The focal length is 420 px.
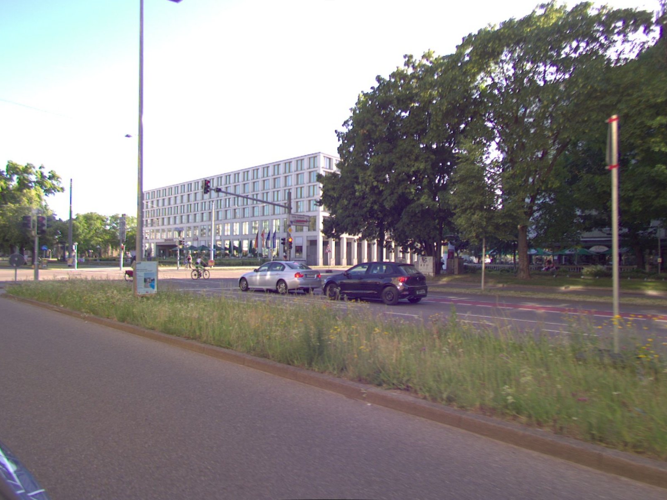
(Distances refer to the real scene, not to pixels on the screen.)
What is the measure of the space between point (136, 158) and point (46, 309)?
468cm

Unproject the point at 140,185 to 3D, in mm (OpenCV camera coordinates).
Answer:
(-5185, -1696, 11178)

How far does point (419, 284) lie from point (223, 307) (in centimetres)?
717

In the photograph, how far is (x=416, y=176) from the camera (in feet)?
100

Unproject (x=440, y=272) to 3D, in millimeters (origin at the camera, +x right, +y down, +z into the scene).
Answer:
(7885, 1600, 30546)

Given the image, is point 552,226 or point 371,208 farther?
point 552,226

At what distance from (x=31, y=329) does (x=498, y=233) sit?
18600 millimetres

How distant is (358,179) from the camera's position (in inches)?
1036

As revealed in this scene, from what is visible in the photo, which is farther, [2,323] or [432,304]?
[432,304]

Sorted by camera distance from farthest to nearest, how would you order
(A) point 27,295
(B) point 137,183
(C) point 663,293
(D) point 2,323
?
(C) point 663,293 > (A) point 27,295 > (B) point 137,183 > (D) point 2,323

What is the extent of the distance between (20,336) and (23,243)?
6863 cm

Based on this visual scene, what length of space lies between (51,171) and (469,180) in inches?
2900

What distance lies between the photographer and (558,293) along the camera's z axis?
1939 cm

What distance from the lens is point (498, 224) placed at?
20.3 metres

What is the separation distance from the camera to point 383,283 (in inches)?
551

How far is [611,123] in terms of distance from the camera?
16.0ft

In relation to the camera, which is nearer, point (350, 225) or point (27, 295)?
point (27, 295)

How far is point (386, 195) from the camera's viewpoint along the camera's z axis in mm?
25940

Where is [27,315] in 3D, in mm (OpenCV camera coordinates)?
(-7502, 1553, 10215)

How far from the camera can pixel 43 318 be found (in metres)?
9.72

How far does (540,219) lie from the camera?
94.2ft

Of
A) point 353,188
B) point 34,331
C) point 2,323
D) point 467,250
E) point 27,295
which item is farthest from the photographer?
point 467,250

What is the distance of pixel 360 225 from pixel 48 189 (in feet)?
213
